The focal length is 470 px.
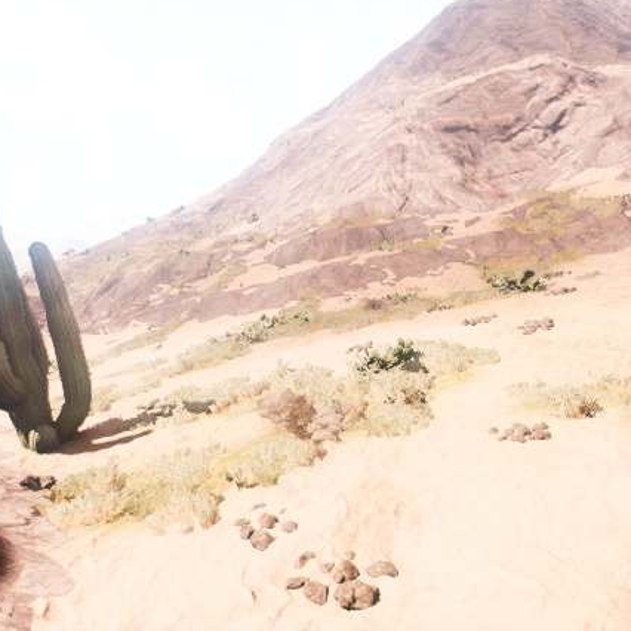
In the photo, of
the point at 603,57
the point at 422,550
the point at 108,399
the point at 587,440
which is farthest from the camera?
the point at 603,57

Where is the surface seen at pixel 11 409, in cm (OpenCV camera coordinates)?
(-433, 135, 707)

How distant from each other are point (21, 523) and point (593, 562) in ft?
14.7

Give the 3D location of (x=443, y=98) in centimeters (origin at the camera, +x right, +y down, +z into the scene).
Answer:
(735, -1232, 2672)

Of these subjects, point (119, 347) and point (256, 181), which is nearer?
point (119, 347)

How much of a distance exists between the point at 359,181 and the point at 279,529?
2395 cm

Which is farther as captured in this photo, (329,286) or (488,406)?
(329,286)

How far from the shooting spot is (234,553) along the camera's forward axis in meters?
3.38

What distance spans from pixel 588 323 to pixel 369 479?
5.84 meters

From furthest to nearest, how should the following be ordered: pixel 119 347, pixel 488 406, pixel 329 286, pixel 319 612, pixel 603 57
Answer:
pixel 603 57 > pixel 119 347 > pixel 329 286 > pixel 488 406 > pixel 319 612

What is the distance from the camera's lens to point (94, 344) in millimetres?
23051

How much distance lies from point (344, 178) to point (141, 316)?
12974mm

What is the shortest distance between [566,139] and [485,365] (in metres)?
20.4

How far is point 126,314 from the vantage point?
25.1 meters

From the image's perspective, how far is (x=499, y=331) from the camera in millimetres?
8724

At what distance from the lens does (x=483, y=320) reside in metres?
9.82

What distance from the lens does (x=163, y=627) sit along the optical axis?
2815 millimetres

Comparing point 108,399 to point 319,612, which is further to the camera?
point 108,399

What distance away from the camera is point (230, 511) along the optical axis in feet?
13.1

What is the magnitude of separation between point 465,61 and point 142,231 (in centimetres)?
2857

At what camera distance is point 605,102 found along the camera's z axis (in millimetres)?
22142

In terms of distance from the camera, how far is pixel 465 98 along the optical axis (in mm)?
25768

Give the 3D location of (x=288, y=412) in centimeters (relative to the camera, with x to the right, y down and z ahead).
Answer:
(-29, 107, 525)
